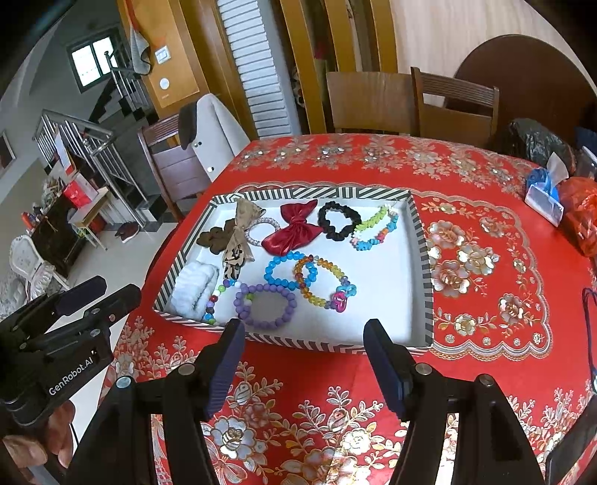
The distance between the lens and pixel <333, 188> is three hundred twenty-seven millimetres.
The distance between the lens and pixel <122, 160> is one thousand four hundred thirty-six millimetres.
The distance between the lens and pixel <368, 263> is two hundred eighty millimetres.
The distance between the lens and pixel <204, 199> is four hundred fifty-six millimetres.
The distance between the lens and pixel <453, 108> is six hundred ninety-eight millimetres.
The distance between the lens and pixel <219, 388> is seventy-three millimetres.
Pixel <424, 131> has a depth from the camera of six hundred eighty-eight millimetres.
